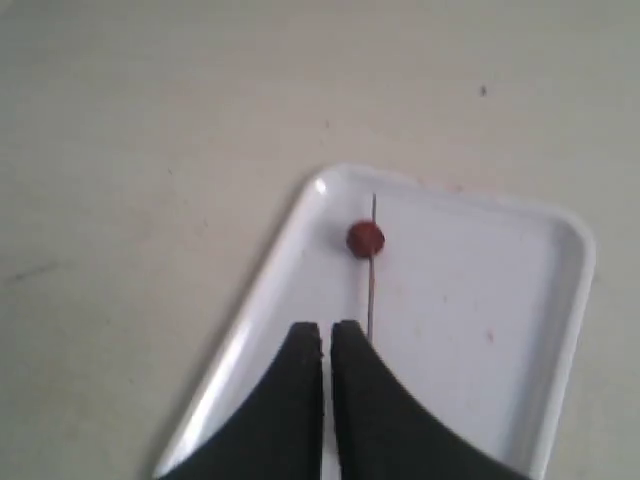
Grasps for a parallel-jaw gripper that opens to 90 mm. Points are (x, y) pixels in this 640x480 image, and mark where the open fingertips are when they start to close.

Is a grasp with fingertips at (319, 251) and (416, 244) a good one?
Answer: Yes

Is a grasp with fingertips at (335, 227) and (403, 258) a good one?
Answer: Yes

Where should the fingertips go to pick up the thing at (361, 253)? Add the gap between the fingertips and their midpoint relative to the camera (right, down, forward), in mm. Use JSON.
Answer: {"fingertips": [[335, 259], [400, 232]], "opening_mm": 47, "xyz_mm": [34, 18, 334]}

